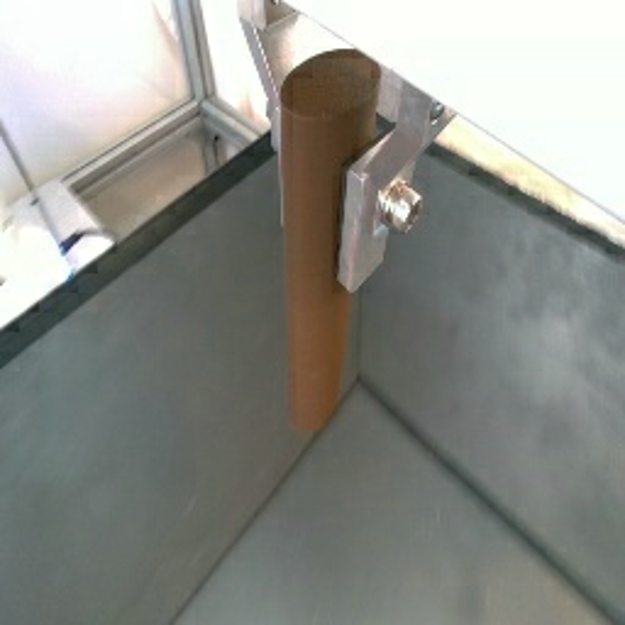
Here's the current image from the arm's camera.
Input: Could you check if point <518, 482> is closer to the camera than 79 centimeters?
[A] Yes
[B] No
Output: A
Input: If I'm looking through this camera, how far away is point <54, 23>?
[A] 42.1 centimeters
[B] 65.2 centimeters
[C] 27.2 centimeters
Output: B
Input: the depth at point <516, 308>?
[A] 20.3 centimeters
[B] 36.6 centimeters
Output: B
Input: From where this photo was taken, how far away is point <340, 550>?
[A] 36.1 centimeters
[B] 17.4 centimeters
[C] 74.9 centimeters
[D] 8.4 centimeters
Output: A
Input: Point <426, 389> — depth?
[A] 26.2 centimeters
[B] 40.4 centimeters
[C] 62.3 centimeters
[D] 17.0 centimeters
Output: B
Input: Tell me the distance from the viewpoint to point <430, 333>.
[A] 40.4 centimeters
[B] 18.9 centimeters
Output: A
